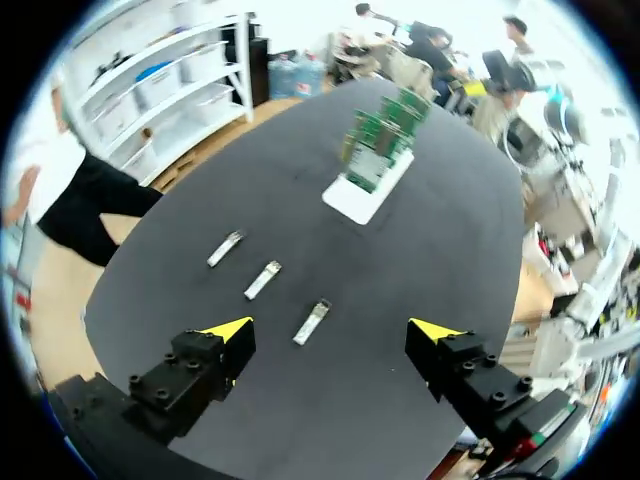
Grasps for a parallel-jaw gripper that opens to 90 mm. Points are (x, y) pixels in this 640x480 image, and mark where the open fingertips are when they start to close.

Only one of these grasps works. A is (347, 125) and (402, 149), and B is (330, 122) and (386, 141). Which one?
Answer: A

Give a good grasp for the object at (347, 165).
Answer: [[342, 123], [405, 154]]

